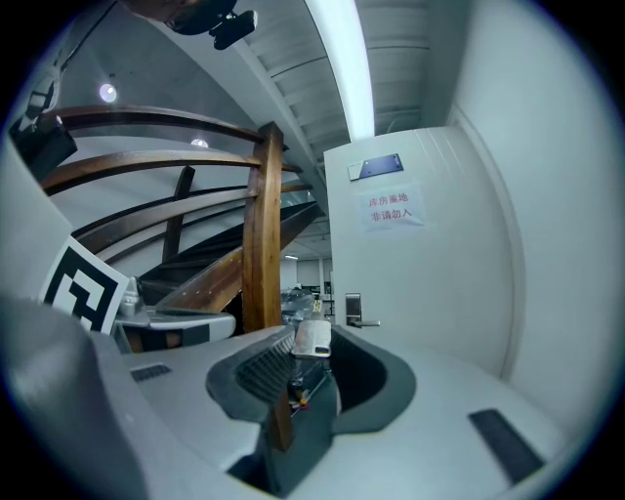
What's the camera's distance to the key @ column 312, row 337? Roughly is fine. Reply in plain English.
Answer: The z-distance from the camera to the key @ column 312, row 337 is 10 centimetres.
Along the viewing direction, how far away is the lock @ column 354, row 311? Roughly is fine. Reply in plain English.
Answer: The camera's distance to the lock @ column 354, row 311 comes out to 63 centimetres.
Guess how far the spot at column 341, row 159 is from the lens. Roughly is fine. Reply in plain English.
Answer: From the viewpoint of this photo, the spot at column 341, row 159 is 77 centimetres away.
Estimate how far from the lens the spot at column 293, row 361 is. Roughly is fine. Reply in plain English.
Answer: The depth of the spot at column 293, row 361 is 10 centimetres.
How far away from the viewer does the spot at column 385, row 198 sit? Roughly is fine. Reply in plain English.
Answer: The spot at column 385, row 198 sits 64 centimetres from the camera.
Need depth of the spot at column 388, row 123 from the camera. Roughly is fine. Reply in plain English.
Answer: The camera is separated from the spot at column 388, row 123 by 101 centimetres.
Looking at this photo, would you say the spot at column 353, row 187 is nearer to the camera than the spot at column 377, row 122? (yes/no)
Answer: Yes
